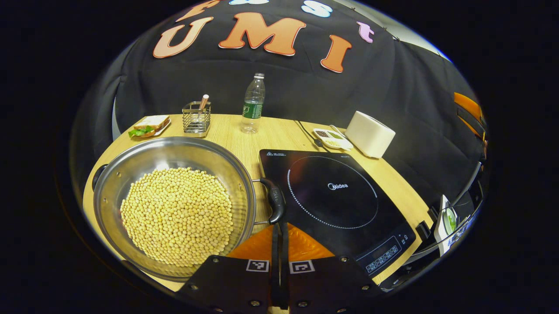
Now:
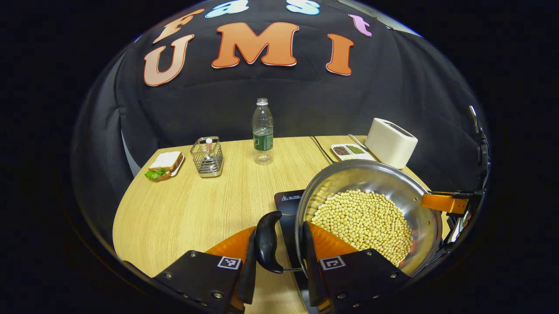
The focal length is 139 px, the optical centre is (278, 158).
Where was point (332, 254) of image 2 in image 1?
on the gripper
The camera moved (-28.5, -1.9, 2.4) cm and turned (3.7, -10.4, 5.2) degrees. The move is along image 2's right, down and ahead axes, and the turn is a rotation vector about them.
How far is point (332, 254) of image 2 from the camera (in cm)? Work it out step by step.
Same point in image 1: it moves with the camera, so can't triangulate
Depth ≈ 7.0 cm
